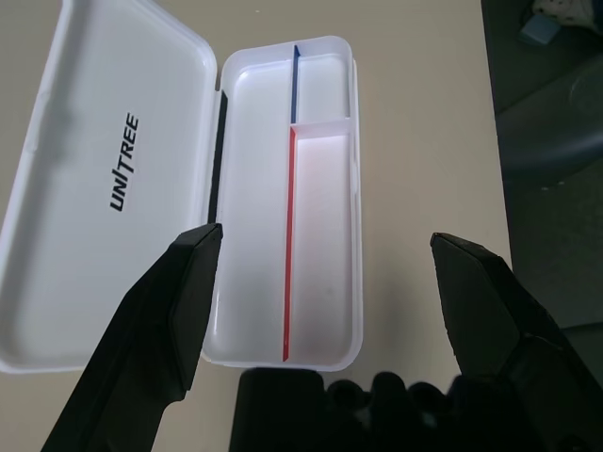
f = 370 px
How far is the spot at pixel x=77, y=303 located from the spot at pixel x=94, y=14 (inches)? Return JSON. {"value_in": 5.8}
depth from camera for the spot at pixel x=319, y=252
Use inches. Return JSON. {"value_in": 8.0}
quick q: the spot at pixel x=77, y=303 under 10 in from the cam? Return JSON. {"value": true}
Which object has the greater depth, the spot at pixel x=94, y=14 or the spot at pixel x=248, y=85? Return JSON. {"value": "spot at pixel x=248, y=85"}
